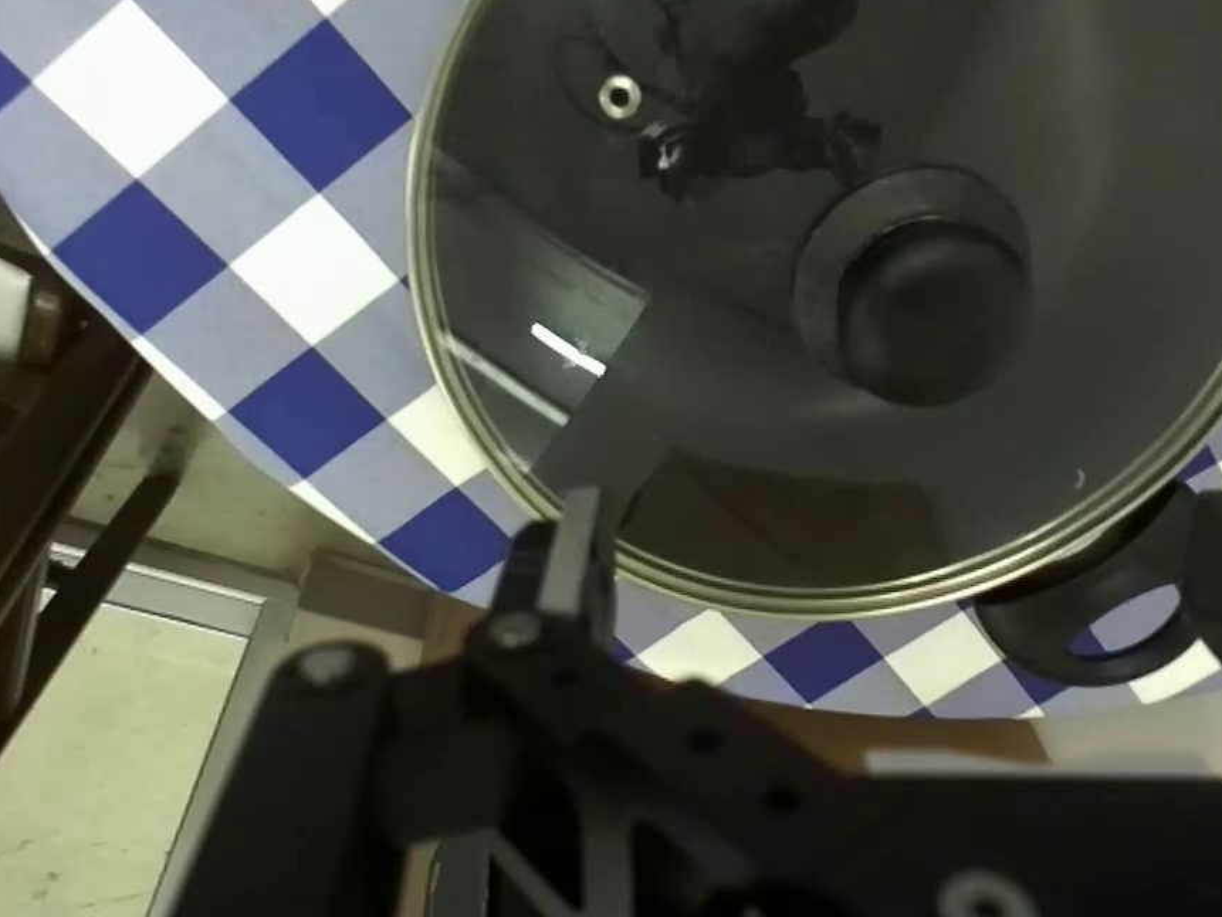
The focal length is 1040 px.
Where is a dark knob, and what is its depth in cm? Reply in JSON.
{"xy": [934, 283], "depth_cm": 23.2}
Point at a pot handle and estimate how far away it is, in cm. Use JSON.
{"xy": [1035, 616], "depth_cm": 35.2}
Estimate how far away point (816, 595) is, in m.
0.334
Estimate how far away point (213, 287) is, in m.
0.367
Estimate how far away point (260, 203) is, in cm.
35.4
